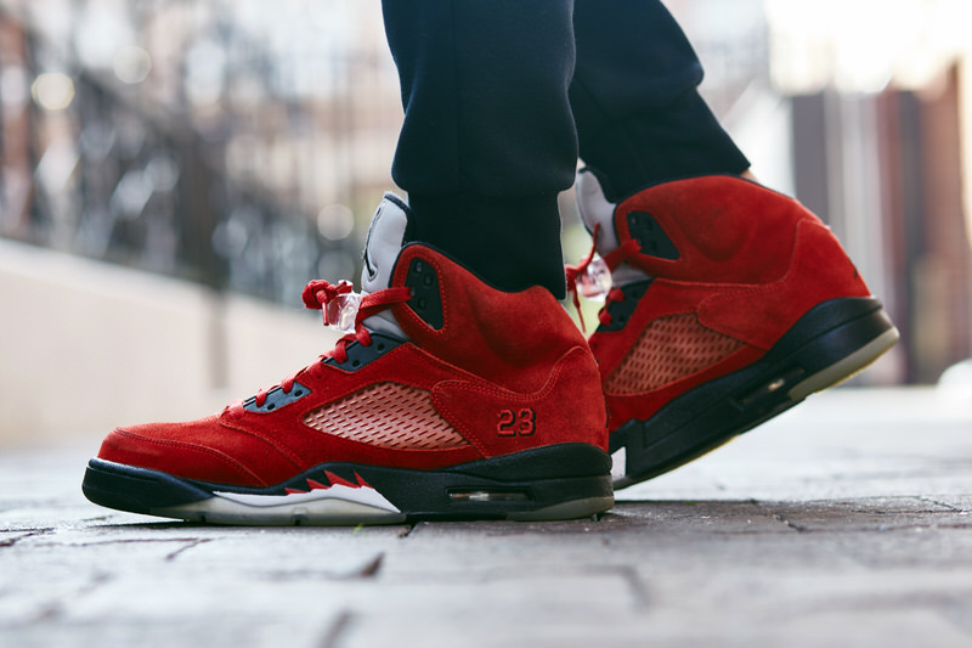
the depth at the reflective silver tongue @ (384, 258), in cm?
87.4

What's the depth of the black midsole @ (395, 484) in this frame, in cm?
86.3

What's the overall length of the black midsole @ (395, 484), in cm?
29.8

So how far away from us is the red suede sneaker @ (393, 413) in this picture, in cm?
87.2

